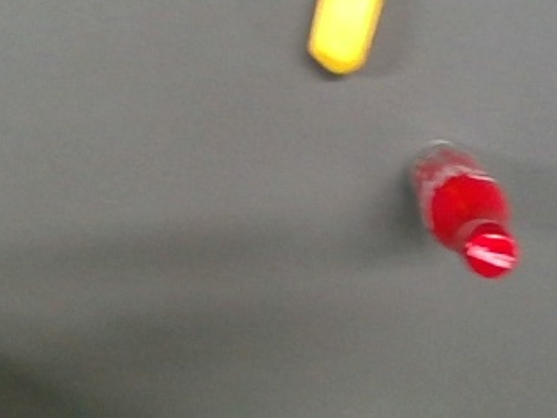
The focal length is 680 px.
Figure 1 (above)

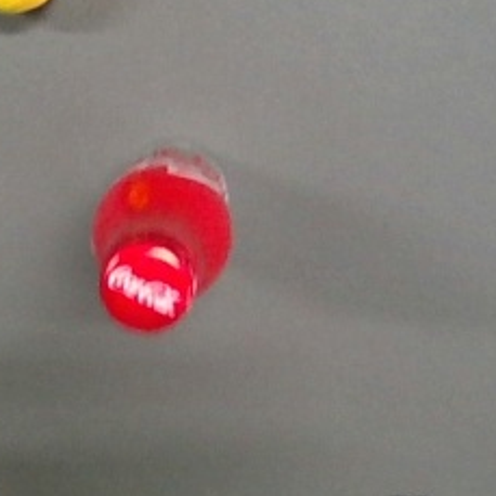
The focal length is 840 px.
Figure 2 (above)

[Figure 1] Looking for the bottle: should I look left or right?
right
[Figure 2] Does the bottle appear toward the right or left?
left
